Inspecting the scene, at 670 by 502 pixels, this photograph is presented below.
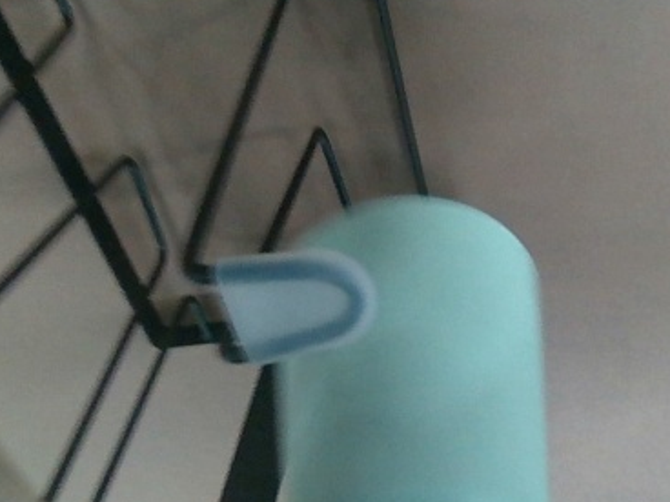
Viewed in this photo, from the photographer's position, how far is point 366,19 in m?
0.239

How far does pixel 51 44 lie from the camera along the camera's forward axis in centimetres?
25.8

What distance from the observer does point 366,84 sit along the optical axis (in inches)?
9.89

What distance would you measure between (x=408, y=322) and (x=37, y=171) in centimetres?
17.8

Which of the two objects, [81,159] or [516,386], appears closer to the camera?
[516,386]

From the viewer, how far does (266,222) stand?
0.288m

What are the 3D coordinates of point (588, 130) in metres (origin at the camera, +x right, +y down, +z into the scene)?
(0.092, -0.044, 0.249)

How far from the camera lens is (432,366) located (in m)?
0.172

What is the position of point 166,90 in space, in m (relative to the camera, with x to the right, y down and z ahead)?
(-0.059, -0.057, 0.263)

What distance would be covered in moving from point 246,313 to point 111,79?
0.560 ft

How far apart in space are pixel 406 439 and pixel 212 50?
15.5 cm

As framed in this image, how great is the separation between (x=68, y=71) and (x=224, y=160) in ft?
0.199

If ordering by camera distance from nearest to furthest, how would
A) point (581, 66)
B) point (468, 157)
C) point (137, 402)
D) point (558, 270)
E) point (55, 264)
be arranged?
point (581, 66), point (468, 157), point (558, 270), point (55, 264), point (137, 402)

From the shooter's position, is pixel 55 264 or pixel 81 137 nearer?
pixel 81 137

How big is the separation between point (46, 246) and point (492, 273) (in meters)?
0.196

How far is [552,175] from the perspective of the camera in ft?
0.854

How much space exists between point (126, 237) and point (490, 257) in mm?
165

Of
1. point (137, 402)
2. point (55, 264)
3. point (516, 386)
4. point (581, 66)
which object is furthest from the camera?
point (137, 402)

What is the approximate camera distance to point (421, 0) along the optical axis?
23.3 cm

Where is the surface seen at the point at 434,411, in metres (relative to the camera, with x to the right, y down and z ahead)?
(0.024, 0.039, 0.166)

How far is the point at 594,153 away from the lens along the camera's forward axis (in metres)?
0.253

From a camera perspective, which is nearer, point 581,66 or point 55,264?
point 581,66

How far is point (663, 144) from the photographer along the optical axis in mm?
248
